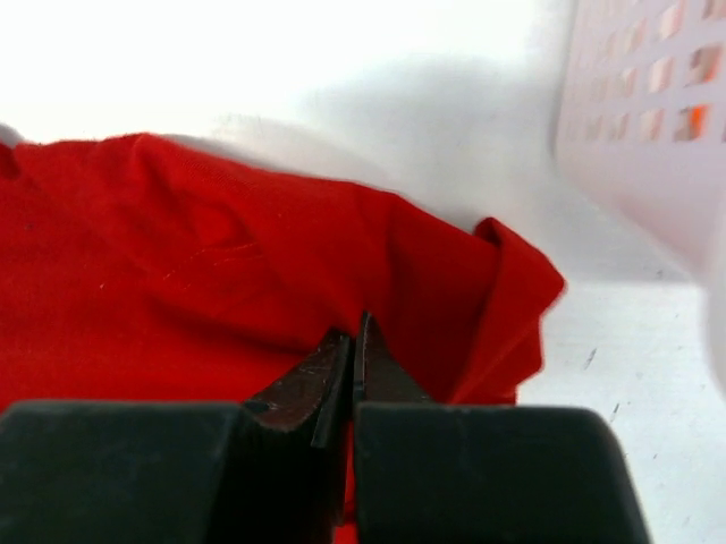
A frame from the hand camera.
The image puts the spot at (107, 249) at a depth of 0.135 metres.
Subtracting the depth of the spot at (435, 366) from that of the spot at (658, 418) gives 0.046 metres.
The vector from the spot at (658, 418) to the spot at (107, 249) has a length of 0.247 metres.
Seen from the camera, the spot at (211, 246) lies at a depth of 0.142 metres.
The camera is separated from the spot at (23, 90) by 0.117 metres.
The distance between the camera and the spot at (336, 241) comes out to 0.147 metres.
The estimated depth of the spot at (72, 186) from the camera is 0.125 metres.
